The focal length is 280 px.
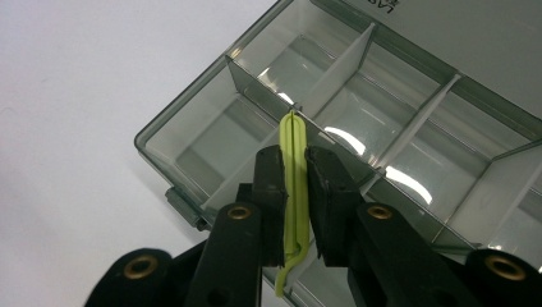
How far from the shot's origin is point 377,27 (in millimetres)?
144

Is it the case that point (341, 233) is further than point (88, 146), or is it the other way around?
point (88, 146)

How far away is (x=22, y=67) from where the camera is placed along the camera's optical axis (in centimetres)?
20.2

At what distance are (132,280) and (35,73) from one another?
220 millimetres

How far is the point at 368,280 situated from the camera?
0.07m

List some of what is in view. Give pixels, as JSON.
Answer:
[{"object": "thin yellow-green band", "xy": [294, 186]}]

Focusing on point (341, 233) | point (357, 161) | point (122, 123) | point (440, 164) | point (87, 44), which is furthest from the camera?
point (87, 44)

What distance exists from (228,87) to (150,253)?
0.12 m

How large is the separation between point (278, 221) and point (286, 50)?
14.7 cm

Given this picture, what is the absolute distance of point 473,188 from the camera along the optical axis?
0.502ft

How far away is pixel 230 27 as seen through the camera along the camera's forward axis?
202 millimetres

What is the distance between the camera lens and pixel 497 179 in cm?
13.7

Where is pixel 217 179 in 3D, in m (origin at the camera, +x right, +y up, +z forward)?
(-0.031, -0.015, 0.168)

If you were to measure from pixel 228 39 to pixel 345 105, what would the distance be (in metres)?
0.10

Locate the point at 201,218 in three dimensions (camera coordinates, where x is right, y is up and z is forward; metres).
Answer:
(-0.032, -0.030, 0.130)

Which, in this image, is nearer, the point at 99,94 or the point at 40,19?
the point at 99,94

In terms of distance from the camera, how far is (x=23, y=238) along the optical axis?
0.16 m

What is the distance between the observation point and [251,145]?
6.81 inches
